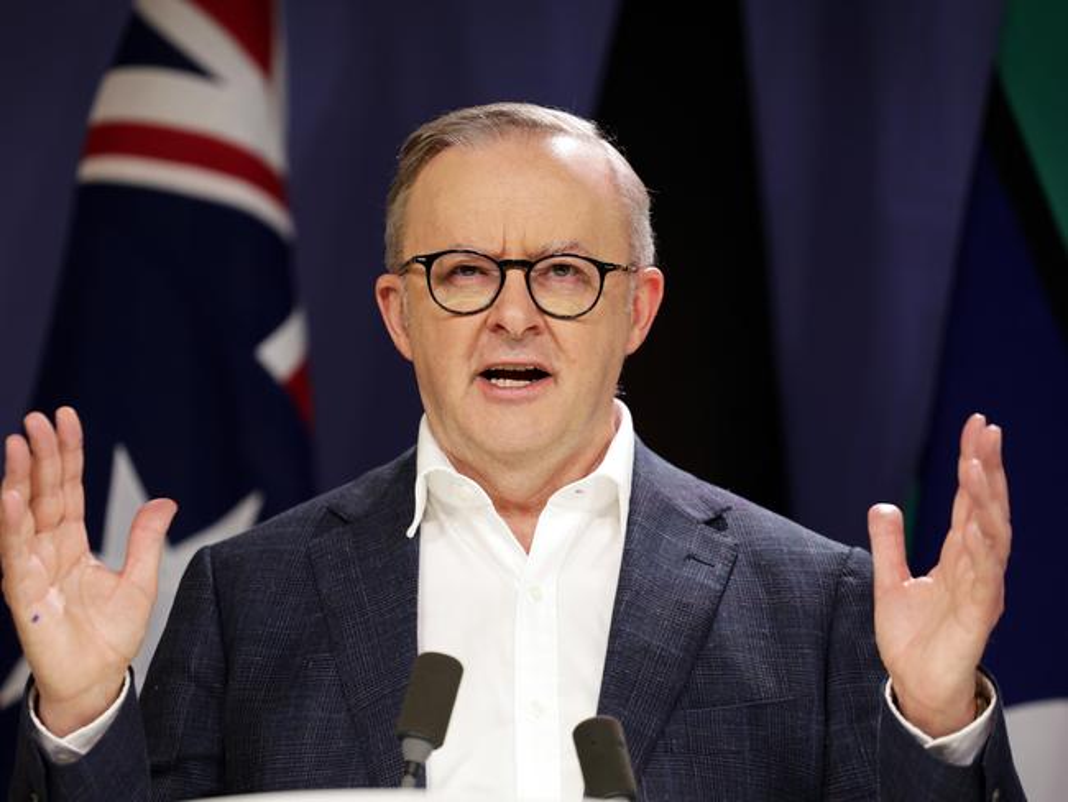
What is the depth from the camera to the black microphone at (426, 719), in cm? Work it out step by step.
Opposite edges: (442, 653), (404, 787)
Physical size parallel to the image plane ≈ 8.0 cm
Size in the image = √((442 - 404)² + (787 - 653)²) = 139 px
Focal length ≈ 6030 px
Distance = focal length · physical size / size in the image = 6030 · 8.0 / 139 = 347.1 cm
